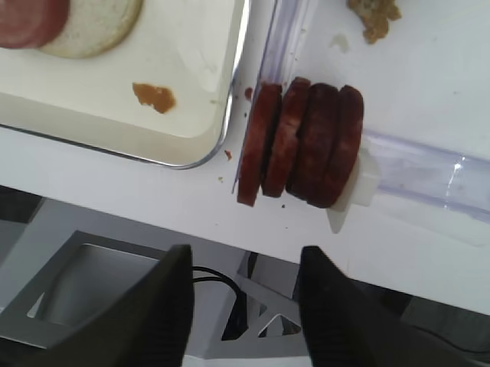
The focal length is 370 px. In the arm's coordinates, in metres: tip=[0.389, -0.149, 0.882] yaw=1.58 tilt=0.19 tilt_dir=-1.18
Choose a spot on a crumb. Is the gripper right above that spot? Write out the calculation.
Crumb: pixel (249, 91)
Where the gripper would land: (268, 189)
Error right in the picture: about -0.019 m
Error up in the picture: about 0.031 m
Picture right, in the arm's axes = (cos(yaw), sin(yaw)) = (cos(1.58), sin(1.58)) = (-0.009, 1.000)
Picture up, in the arm's axes = (-sin(yaw), cos(yaw)) = (-1.000, -0.009)
Move = error right * picture right + error up * picture up = -0.019 * (-0.009, 1.000) + 0.031 * (-1.000, -0.009) = (-0.031, -0.019) m
Target = tip + move = (0.389, -0.149) + (-0.031, -0.019) = (0.358, -0.168) m
Length of the move = sqrt((-0.031)^2 + (-0.019)^2) = 0.036 m
Lined up (within 0.02 m)? 0.036 >= 0.02, so no
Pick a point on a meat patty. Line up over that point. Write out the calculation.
Meat patty: pixel (295, 102)
Where the gripper would land: (268, 189)
Error right in the picture: about 0.009 m
Error up in the picture: about 0.039 m
Picture right, in the arm's axes = (cos(yaw), sin(yaw)) = (cos(1.58), sin(1.58)) = (-0.009, 1.000)
Picture up, in the arm's axes = (-sin(yaw), cos(yaw)) = (-1.000, -0.009)
Move = error right * picture right + error up * picture up = 0.009 * (-0.009, 1.000) + 0.039 * (-1.000, -0.009) = (-0.039, 0.009) m
Target = tip + move = (0.389, -0.149) + (-0.039, 0.009) = (0.350, -0.140) m
Length of the move = sqrt((-0.039)^2 + 0.009^2) = 0.040 m
Already lined up (within 0.02 m)? 0.040 >= 0.02, so no
